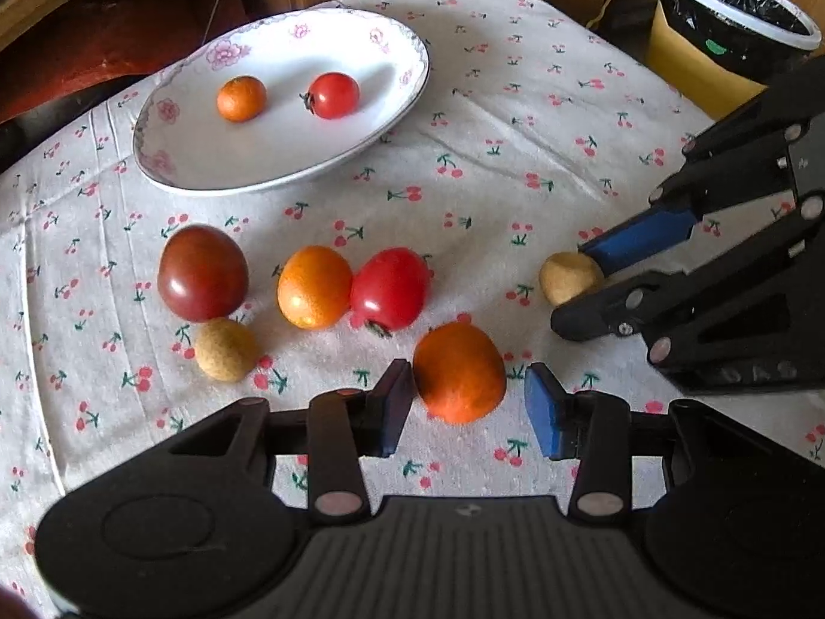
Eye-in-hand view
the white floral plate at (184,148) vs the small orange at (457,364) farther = white floral plate
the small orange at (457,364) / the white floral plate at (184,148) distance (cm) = 21
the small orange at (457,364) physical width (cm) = 3
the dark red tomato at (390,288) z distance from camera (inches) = 6
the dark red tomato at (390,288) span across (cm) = 3
